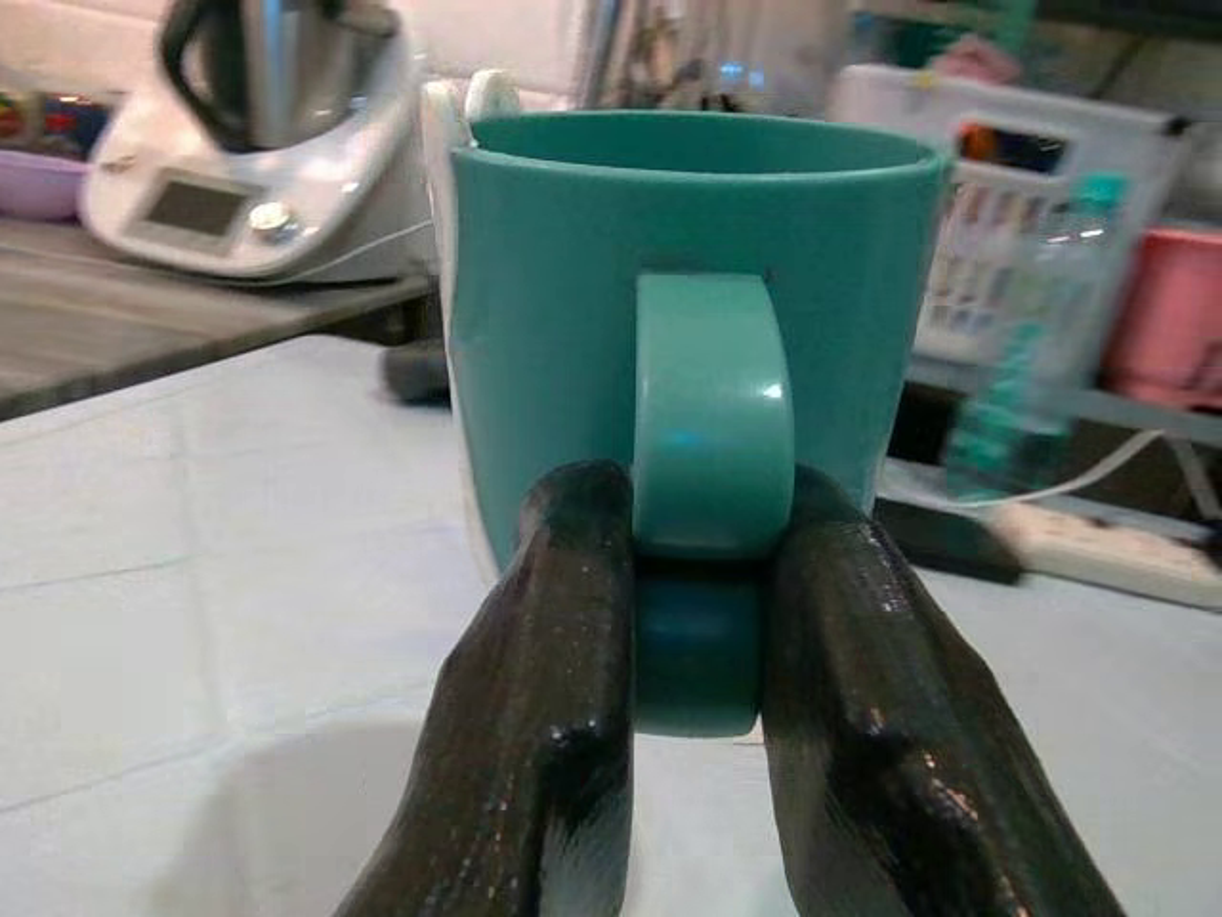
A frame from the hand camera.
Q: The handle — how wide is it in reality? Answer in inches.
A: 0.6 inches
